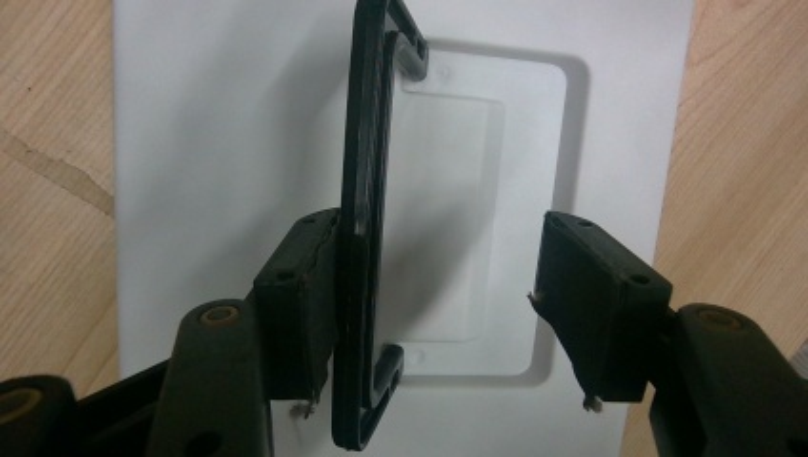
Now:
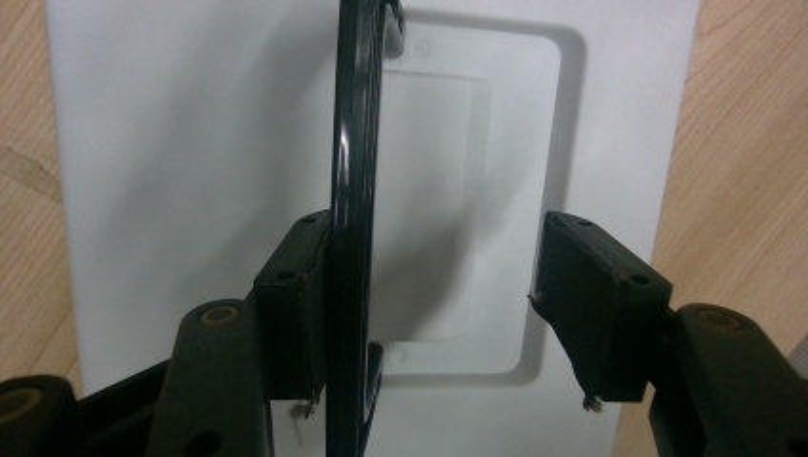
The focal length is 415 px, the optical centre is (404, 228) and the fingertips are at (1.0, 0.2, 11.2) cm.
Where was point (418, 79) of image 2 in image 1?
[438, 99]
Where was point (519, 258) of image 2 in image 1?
[529, 263]
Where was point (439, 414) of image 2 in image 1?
[455, 414]
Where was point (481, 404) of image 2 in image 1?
[495, 405]
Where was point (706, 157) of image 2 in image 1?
[699, 174]
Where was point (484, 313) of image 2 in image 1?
[499, 315]
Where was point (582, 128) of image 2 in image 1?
[587, 146]
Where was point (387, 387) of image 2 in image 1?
[405, 387]
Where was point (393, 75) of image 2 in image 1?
[415, 95]
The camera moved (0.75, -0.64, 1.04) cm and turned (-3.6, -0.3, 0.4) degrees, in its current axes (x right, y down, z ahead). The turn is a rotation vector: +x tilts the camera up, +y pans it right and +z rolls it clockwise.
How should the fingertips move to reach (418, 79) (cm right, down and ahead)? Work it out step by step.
Match in image 1: (438, 99)
Lens distortion: small
With the camera's turn undone = (438, 99) rotated by (3.6, 0.3, -0.4) degrees = (440, 69)
Shift in x = 440 - 418 = 22 px
Pixels from centre = 440 - 404 = 36 px
Depth = (focal length * move right - pixels from centre * move ahead) / shift = (415 * 0.75 - 36 * 1.04) / 22 = (311.25 - 37.44) / 22 = 273.81 / 22 = 12.4 cm
Right of the camera = (x - centre x) * depth / focal length = (418 - 404) * 12.4 / 415 = 0.4 cm
Down from the camera = (y - centre y) * depth / focal length = (79 - 228) * 12.4 / 415 = -4.5 cm
From the fingertips = (right, down, depth) - fingertips = (0.4, -4.5, 12.4) - (1.0, 0.2, 11.2) = (-0.6, -4.7, 1.2) cm
If I closed now, would that point be between the fingertips? no
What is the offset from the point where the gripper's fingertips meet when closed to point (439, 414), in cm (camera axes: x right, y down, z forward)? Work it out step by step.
Match in image 1: (455, 414)
Lens distortion: small
With the camera's turn undone = (455, 414) rotated by (3.6, 0.3, -0.4) degrees = (457, 383)
Shift in y = 383 - 414 = -31 px
Pixels from centre = 383 - 228 = 155 px
Depth = (focal length * move down - pixels from centre * move ahead) / shift = (415 * (-0.64) - 155 * 1.04) / (-31) = (-265.6 - 161.2) / (-31) = -426.8 / (-31) = 13.8 cm
Right of the camera = (x - centre x) * depth / focal length = (439 - 404) * 13.8 / 415 = 1.2 cm
Down from the camera = (y - centre y) * depth / focal length = (414 - 228) * 13.8 / 415 = 6.2 cm
From the fingertips = (right, down, depth) - fingertips = (1.2, 6.2, 13.8) - (1.0, 0.2, 11.2) = (0.2, 6.0, 2.6) cm
If I closed now, would that point be between the fingertips? no
